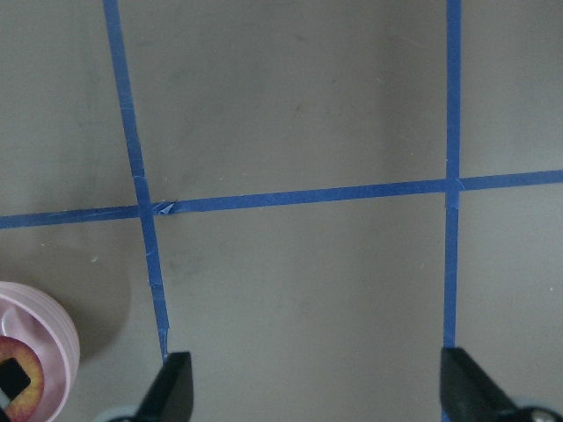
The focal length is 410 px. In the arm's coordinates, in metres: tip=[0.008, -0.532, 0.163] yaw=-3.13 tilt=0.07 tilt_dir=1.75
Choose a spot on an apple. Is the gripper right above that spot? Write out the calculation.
Apple: pixel (24, 404)
Spot straight below the gripper: (297, 251)
Offset right in the picture: about -0.186 m
Offset up in the picture: about -0.082 m
Picture right, in the arm's axes = (cos(yaw), sin(yaw)) = (cos(-3.13), sin(-3.13)) = (-1.000, -0.012)
Picture up, in the arm's axes = (-sin(yaw), cos(yaw)) = (0.012, -1.000)
Move = offset right * picture right + offset up * picture up = -0.186 * (-1.000, -0.012) + (-0.082) * (0.012, -1.000) = (0.185, 0.084) m
Target = tip + move = (0.008, -0.532) + (0.185, 0.084) = (0.193, -0.448) m
Distance to move = sqrt(0.185^2 + 0.084^2) = 0.203 m
Lined up (within 0.02 m)? 0.203 >= 0.02, so no
